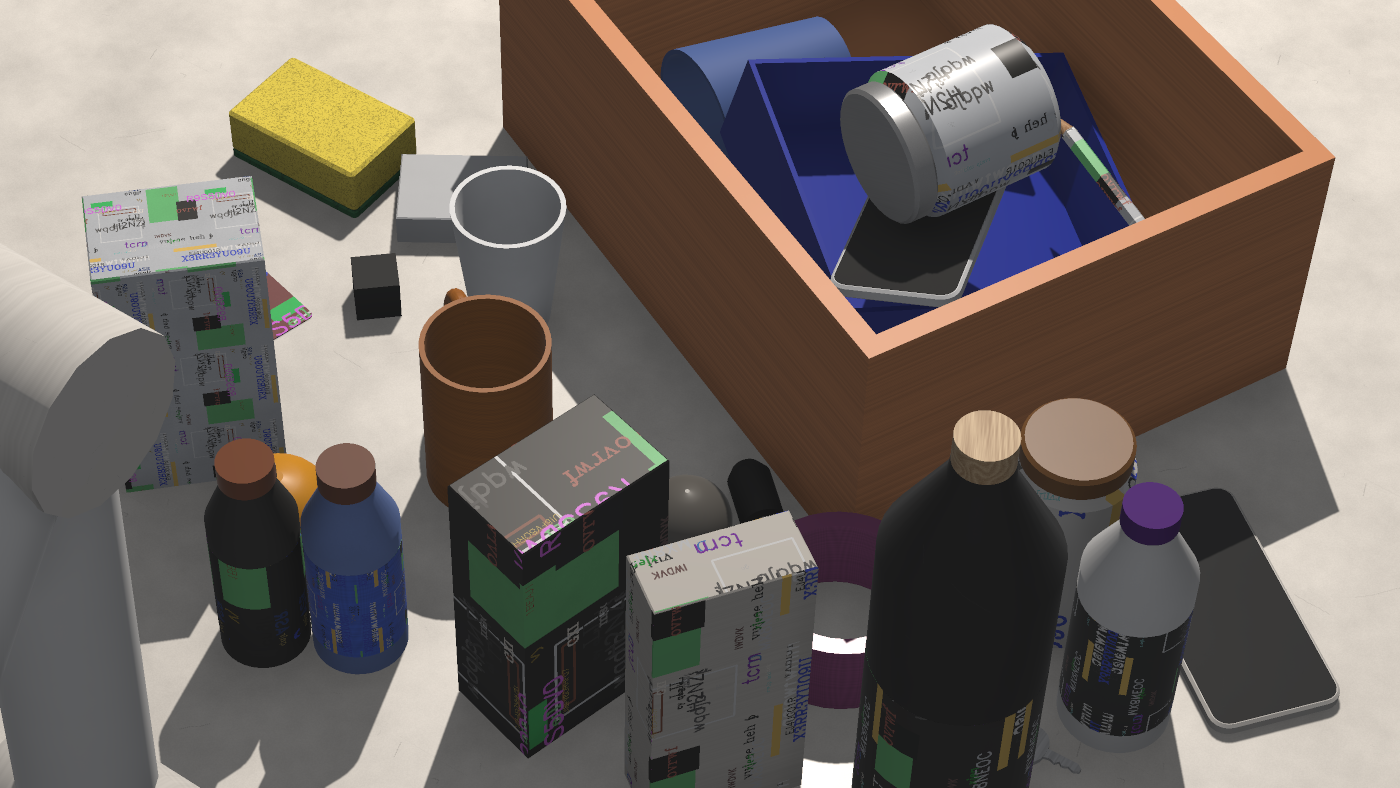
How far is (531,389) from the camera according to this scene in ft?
5.65

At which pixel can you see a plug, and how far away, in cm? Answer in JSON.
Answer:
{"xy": [753, 491], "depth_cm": 177.1}

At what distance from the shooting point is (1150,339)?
1774 mm

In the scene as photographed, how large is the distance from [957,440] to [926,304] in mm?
323

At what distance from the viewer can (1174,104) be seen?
185.0 centimetres

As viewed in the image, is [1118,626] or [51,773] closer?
[51,773]

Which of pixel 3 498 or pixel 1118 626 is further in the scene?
pixel 1118 626

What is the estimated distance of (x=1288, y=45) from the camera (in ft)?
6.76

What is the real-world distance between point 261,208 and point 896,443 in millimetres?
457

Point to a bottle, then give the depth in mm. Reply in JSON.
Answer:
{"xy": [1129, 625], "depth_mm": 1610}

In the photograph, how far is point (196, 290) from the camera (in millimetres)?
1685

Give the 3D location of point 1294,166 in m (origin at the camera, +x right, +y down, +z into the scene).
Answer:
(0.321, -0.123, 1.742)

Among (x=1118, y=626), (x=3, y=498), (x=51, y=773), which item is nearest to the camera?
(x=3, y=498)

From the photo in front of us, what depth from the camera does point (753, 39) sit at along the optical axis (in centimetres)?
193.5

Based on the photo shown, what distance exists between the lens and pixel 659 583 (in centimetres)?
152.8

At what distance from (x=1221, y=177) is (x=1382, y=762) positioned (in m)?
0.35

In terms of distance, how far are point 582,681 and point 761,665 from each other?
12.9 cm

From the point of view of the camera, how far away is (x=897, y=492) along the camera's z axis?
1.74 m

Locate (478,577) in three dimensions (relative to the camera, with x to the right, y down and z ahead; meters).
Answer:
(-0.110, 0.091, 1.608)
